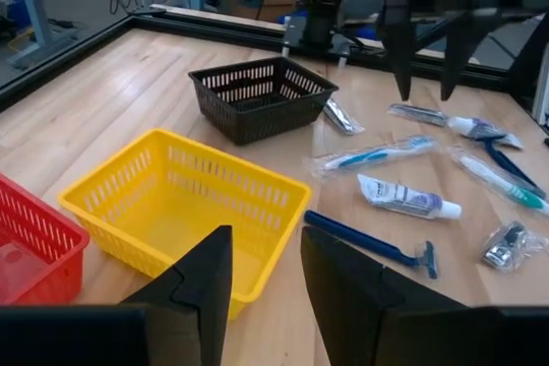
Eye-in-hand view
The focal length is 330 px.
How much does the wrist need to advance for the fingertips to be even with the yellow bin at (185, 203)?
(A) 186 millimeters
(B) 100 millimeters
A
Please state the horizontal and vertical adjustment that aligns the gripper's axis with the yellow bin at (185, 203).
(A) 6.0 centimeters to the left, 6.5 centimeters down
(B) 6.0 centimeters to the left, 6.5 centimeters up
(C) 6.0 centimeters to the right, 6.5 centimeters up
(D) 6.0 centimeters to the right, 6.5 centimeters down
A
